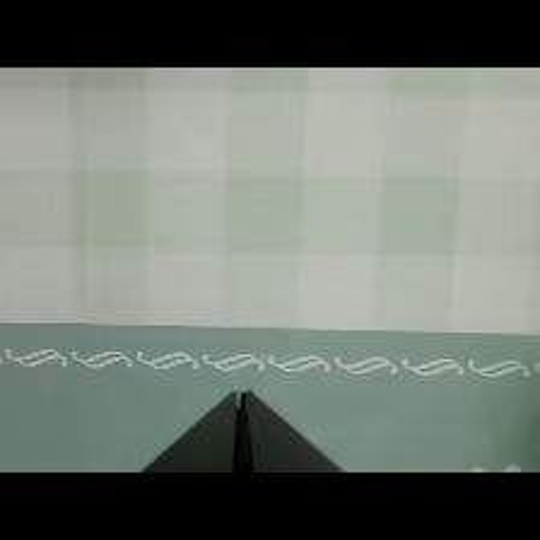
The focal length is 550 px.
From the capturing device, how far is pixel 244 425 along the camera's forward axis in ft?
0.564

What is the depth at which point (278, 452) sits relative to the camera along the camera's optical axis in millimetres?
143

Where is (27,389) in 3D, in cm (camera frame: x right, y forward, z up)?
(-11.5, 30.9, -5.0)

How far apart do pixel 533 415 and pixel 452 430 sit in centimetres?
4.5

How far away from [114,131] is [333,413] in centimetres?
19.2

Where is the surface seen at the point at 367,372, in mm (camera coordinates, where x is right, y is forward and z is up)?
(73, 304, -40)

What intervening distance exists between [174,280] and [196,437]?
0.510 feet

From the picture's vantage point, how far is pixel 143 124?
0.932ft

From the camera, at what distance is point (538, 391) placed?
11.96 inches

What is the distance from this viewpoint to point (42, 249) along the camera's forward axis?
0.295 meters

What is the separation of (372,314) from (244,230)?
83 millimetres

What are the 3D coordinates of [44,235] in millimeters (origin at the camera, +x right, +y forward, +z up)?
(-101, 294, 35)

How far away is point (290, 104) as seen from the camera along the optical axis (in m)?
0.282

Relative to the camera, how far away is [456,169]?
0.944ft

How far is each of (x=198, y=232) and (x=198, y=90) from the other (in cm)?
7.2

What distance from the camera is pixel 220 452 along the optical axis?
0.143m

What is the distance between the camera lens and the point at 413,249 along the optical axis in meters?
0.294

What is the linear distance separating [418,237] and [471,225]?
2.8cm
